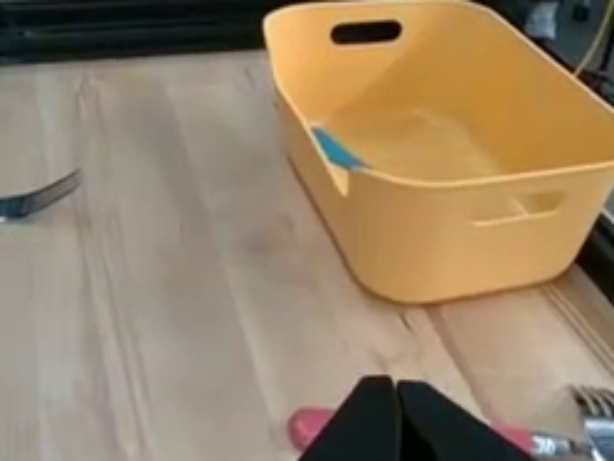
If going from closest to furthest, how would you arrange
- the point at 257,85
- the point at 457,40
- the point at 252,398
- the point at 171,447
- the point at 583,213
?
the point at 171,447, the point at 252,398, the point at 583,213, the point at 457,40, the point at 257,85

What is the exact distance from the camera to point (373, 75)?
52.0cm

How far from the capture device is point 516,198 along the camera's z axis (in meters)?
0.35

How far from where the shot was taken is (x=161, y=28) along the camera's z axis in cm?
61.4

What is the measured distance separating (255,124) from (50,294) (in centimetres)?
19.9

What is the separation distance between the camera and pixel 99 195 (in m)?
0.45

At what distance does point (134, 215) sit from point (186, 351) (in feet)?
0.36

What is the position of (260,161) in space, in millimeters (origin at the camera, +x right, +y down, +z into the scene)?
(-28, -41, 493)

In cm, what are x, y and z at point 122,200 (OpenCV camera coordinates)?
(-10.3, -1.6, 45.0)

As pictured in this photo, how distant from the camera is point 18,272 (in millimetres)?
395

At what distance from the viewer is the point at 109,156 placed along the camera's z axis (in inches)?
19.24

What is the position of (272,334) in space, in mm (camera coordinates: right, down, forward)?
(-16, 48, 368)

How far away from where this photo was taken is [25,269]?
0.40 metres

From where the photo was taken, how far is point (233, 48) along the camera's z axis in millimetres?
623

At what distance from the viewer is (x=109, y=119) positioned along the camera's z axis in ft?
1.73

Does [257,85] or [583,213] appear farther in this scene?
[257,85]

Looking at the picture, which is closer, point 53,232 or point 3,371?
point 3,371

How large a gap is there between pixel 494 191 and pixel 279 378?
12.3cm

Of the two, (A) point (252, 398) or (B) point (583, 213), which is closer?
(A) point (252, 398)

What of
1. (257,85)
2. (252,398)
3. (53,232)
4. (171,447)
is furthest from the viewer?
(257,85)

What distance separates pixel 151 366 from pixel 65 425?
1.79 inches

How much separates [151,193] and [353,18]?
0.17m

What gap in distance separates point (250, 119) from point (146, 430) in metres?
0.27
